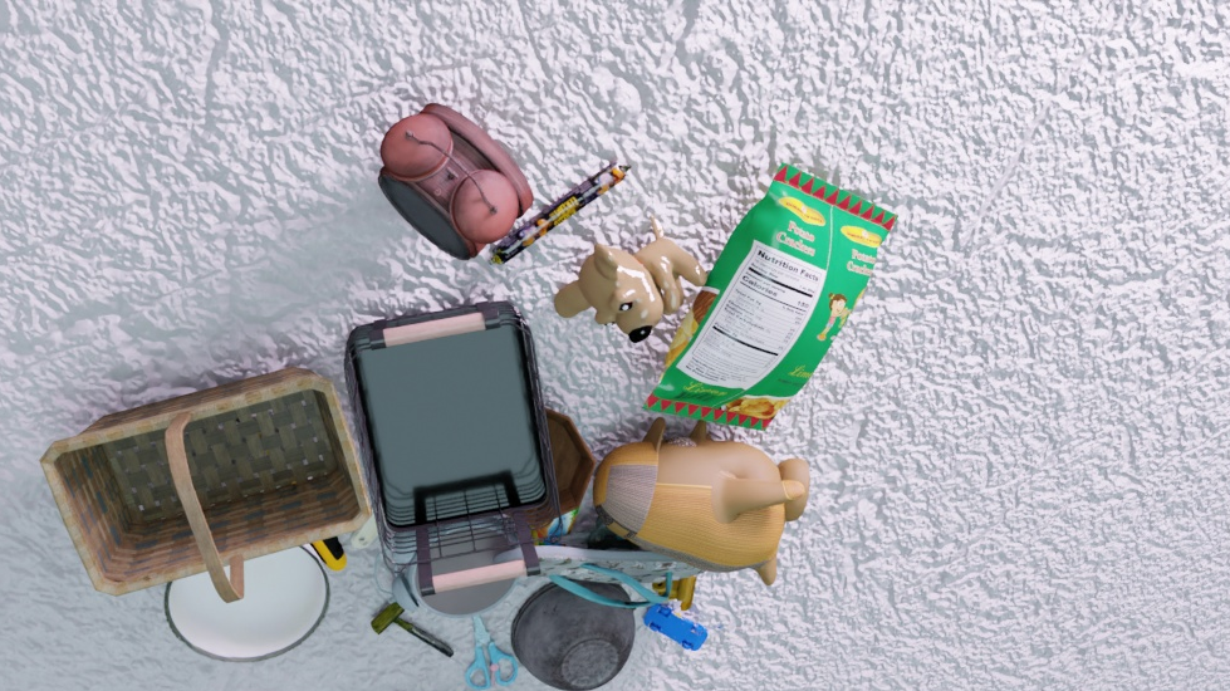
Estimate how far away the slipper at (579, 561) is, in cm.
120.6
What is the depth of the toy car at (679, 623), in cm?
134.4
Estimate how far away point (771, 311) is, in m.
1.054
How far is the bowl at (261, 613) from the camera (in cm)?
111.9
